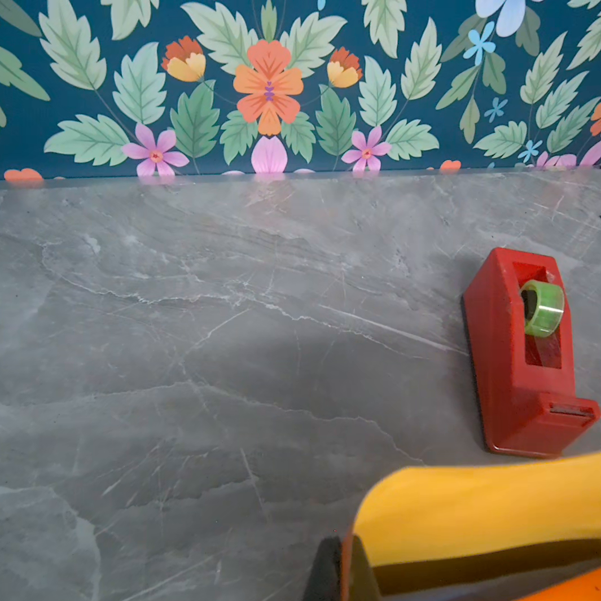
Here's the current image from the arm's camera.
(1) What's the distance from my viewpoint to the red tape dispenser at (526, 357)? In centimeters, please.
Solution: 29 centimeters or so.
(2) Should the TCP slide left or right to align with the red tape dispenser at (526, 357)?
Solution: The answer is right.
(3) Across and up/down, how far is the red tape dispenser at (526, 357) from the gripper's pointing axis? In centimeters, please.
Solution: The gripper should go 14 centimeters right and 5 centimeters down.
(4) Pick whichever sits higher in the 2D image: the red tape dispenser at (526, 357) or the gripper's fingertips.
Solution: The red tape dispenser at (526, 357) is higher in the 2D image.
